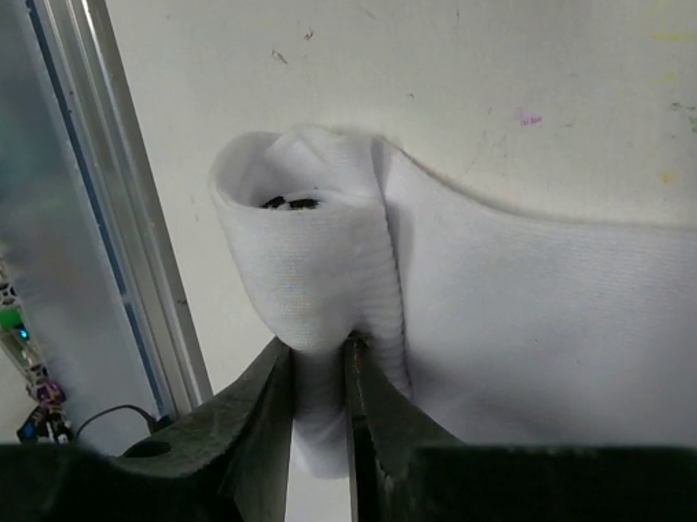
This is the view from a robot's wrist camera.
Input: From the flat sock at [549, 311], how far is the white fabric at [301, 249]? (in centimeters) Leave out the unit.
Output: 6
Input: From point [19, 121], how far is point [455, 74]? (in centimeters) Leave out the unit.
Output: 36
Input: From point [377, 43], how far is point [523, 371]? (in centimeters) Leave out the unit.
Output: 8
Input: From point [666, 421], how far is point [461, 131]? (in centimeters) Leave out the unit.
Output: 7
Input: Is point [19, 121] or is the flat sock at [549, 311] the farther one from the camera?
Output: point [19, 121]
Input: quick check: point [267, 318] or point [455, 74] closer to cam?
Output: point [455, 74]
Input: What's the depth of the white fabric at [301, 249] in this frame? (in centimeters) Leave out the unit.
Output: 13
